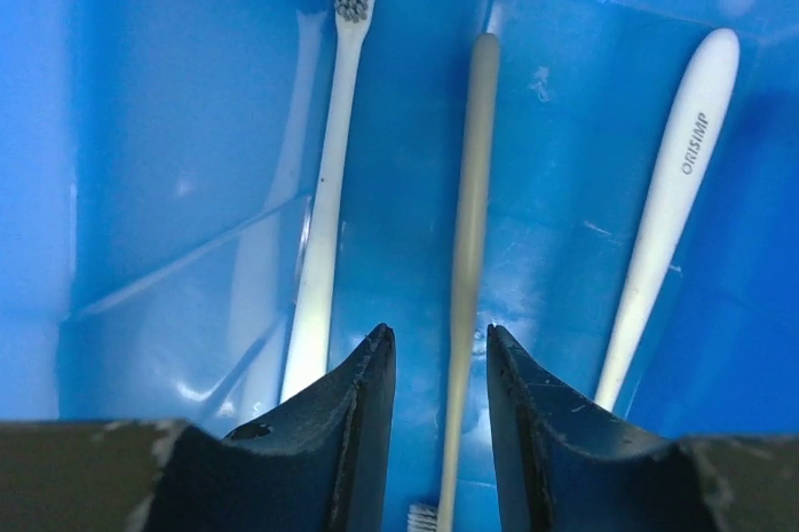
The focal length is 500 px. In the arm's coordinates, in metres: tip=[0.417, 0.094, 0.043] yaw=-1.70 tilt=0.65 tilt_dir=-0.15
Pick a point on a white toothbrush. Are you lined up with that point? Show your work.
White toothbrush: at (704, 94)
Going straight down, the gripper lands at: (440, 317)
Error right in the picture ≈ 0.078 m
Error up in the picture ≈ 0.072 m
Picture right, in the arm's axes = (cos(yaw), sin(yaw)) = (cos(-1.70), sin(-1.70)) = (-0.129, -0.992)
Picture up, in the arm's axes = (-sin(yaw), cos(yaw)) = (0.992, -0.129)
Move = error right · picture right + error up · picture up = 0.078 · (-0.129, -0.992) + 0.072 · (0.992, -0.129) = (0.061, -0.087) m
New position = tip + move = (0.417, 0.094) + (0.061, -0.087) = (0.478, 0.007) m
Length of the move = √(0.061² + (-0.087)²) = 0.106 m
Lined up (within 0.02 m)? 0.106 ≥ 0.02, so no
